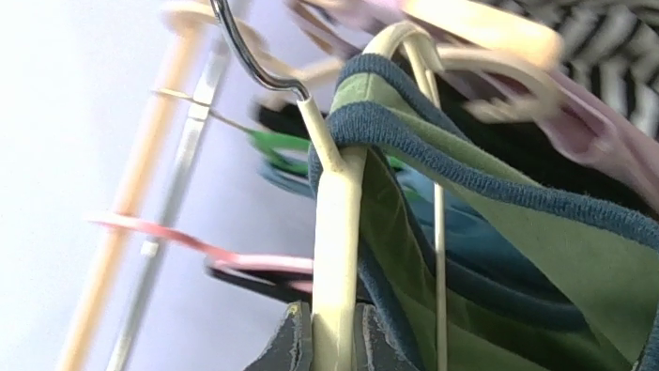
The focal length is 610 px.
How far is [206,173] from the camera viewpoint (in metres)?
0.791

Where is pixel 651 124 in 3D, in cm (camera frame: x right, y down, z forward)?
(35.9, -6.7, 67.8)

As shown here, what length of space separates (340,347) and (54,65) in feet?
2.189

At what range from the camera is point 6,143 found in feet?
2.165

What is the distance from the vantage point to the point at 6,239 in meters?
0.653

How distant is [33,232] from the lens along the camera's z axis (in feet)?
2.180

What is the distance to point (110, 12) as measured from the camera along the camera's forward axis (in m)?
0.714

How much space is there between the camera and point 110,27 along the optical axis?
2.338 feet

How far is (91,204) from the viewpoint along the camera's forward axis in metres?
0.692

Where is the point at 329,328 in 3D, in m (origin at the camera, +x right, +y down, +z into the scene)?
(0.000, 0.029, 0.120)

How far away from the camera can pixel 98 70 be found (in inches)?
27.69

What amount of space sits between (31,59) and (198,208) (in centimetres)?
25.1

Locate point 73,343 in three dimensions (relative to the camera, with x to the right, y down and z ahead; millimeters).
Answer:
(-175, 108, 410)

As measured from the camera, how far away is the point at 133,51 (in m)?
0.722
